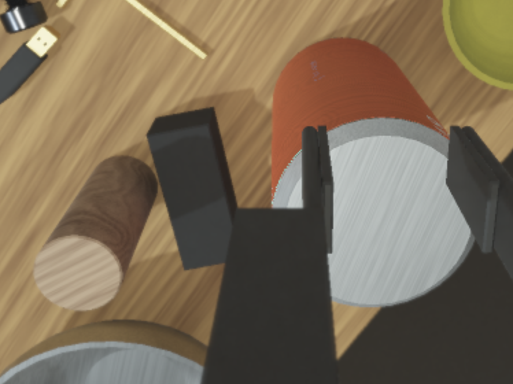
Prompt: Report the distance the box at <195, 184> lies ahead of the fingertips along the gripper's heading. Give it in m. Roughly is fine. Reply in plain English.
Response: It's 0.12 metres.

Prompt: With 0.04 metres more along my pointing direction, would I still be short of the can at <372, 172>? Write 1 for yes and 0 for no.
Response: 0

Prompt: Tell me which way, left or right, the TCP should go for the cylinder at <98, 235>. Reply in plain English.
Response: I'm going with left.

